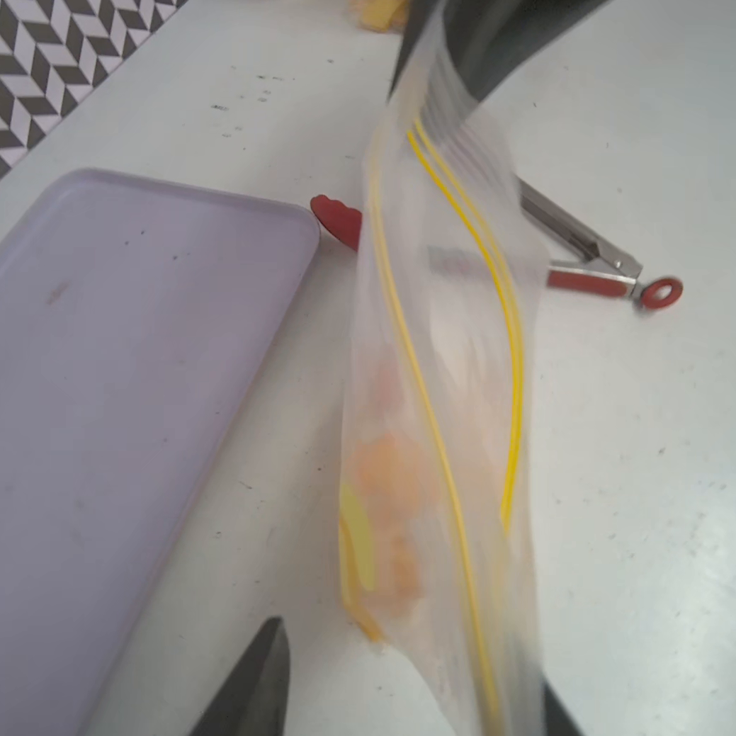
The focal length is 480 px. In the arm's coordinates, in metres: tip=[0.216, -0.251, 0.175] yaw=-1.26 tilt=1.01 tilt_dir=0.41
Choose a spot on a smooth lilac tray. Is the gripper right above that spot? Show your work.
Smooth lilac tray: at (10, 421)
Spot straight below the gripper: (404, 639)
Gap right in the picture ≈ -0.258 m
Gap up in the picture ≈ 0.122 m
Picture right, in the arm's axes = (cos(yaw), sin(yaw)) = (cos(-1.26), sin(-1.26)) = (0.306, -0.952)
Picture up, in the arm's axes = (-sin(yaw), cos(yaw)) = (0.952, 0.306)
Move = gap right × picture right + gap up × picture up = -0.258 × (0.306, -0.952) + 0.122 × (0.952, 0.306) = (0.037, 0.283) m
Target = tip + move = (0.216, -0.251) + (0.037, 0.283) = (0.253, 0.032) m
Distance to move = √(0.037² + 0.283²) = 0.285 m
Lined up (within 0.02 m)? 0.285 ≥ 0.02, so no
